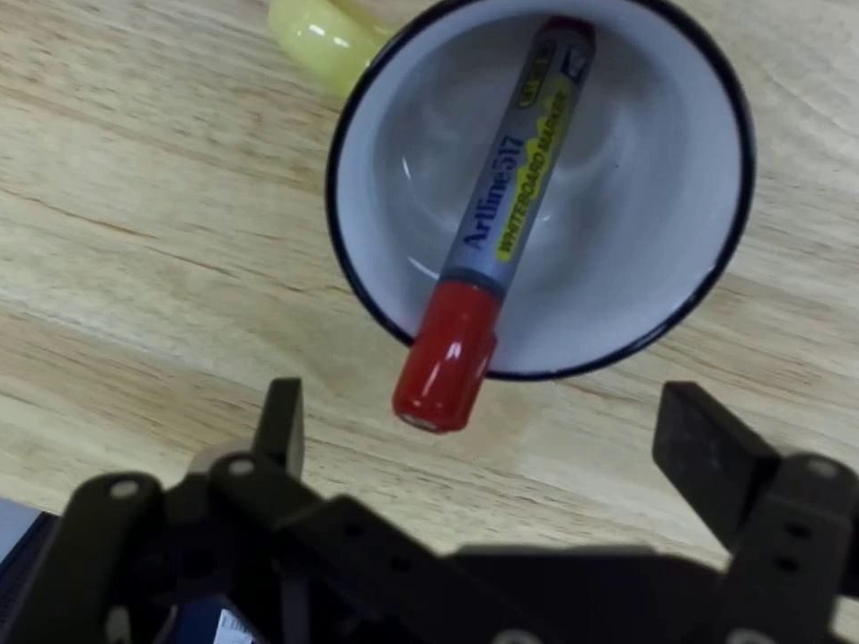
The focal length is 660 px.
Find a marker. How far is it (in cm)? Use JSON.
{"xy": [497, 220], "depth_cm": 16.8}
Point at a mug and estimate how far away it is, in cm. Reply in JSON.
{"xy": [667, 237], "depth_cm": 17.4}
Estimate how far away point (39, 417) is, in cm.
32.5
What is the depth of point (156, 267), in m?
0.276
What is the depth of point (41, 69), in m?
0.244
